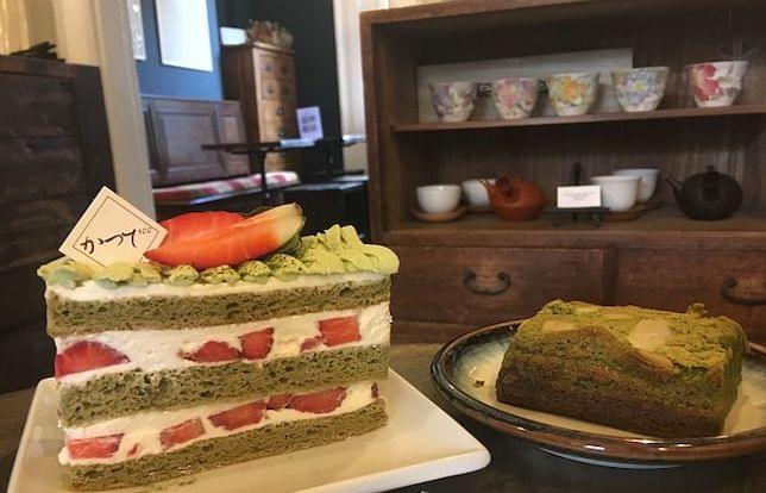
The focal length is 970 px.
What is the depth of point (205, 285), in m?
0.276
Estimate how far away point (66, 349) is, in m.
0.269
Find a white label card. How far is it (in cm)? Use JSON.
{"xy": [112, 232], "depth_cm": 28.4}
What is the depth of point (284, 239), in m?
0.290
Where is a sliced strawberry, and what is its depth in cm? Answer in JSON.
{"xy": [231, 239], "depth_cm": 28.3}
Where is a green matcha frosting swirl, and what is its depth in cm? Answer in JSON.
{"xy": [258, 272], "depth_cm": 28.0}
